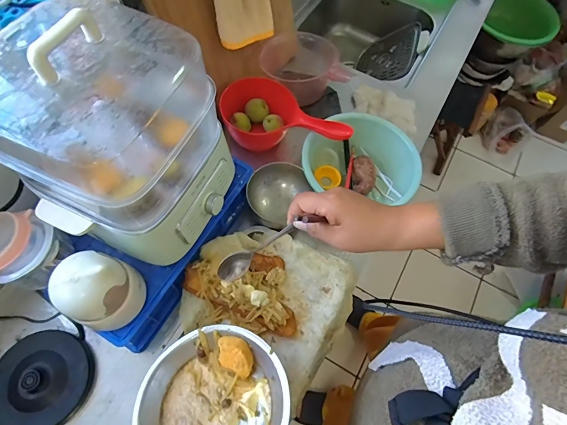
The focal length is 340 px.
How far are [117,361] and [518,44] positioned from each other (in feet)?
6.12

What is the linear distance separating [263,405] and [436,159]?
1.58 meters

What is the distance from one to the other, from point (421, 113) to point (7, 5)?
0.86m

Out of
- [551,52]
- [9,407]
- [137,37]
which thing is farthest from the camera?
[551,52]

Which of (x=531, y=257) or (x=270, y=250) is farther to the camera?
(x=270, y=250)

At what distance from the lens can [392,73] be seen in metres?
1.02

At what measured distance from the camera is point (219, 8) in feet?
2.00

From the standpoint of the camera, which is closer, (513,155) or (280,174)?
(280,174)

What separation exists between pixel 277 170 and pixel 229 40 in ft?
0.86

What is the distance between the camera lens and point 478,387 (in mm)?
307

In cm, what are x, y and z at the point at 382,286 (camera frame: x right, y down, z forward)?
(41.7, 31.5, 143.8)

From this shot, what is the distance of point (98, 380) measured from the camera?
54.4 cm

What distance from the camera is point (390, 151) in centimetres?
71.6

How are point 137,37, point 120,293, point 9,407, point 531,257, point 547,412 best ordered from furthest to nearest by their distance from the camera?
point 9,407 → point 120,293 → point 137,37 → point 531,257 → point 547,412

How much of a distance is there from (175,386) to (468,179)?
1763 millimetres

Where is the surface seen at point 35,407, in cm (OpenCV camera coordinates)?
(-37.1, 29.2, 50.7)

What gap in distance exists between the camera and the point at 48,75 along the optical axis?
327 mm

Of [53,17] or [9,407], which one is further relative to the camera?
[9,407]

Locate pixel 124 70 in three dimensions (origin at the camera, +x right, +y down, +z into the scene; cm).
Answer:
(-16.4, -14.6, 34.9)

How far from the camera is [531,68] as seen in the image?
1749mm

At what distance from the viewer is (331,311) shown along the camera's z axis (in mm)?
562

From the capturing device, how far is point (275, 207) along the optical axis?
0.68 meters

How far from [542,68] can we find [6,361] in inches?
93.73
